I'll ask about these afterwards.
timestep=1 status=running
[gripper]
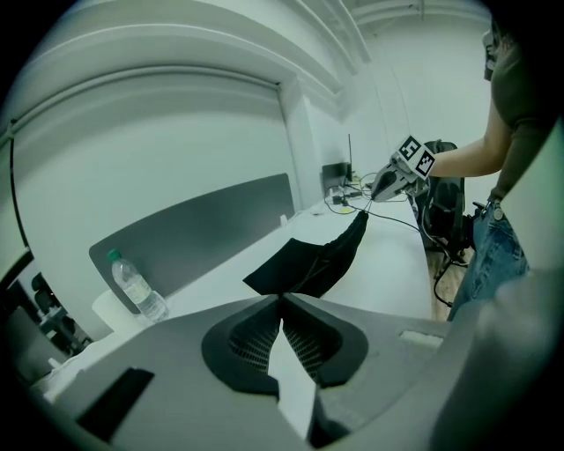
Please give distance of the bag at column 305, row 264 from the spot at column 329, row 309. around 30.8 centimeters
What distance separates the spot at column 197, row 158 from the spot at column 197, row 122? around 19.9 centimeters
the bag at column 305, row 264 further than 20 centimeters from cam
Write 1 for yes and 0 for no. 1
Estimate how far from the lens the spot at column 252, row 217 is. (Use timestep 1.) around 53.3 centimeters
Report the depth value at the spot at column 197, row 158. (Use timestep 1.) around 54.8 centimeters
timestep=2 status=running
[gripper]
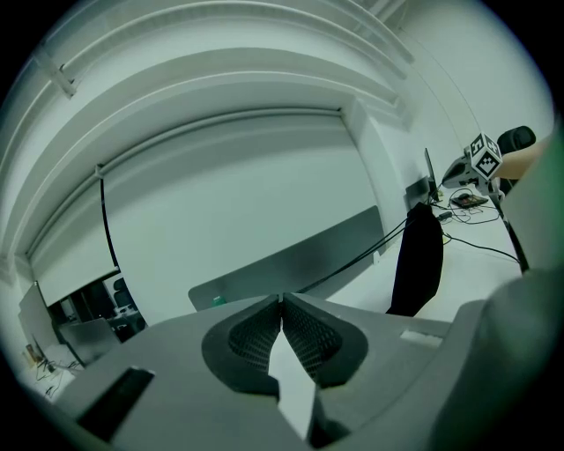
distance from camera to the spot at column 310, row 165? around 74.9 centimeters
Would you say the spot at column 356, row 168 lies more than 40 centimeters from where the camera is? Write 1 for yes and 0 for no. 1
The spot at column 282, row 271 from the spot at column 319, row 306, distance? around 32.5 centimeters
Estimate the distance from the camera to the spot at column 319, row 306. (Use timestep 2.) around 8.1 centimeters
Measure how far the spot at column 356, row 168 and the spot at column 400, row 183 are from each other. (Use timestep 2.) around 33.8 centimeters
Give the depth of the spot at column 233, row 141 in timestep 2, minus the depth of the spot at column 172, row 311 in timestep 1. 34.4 centimeters
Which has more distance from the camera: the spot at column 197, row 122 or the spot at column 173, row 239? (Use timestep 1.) the spot at column 197, row 122
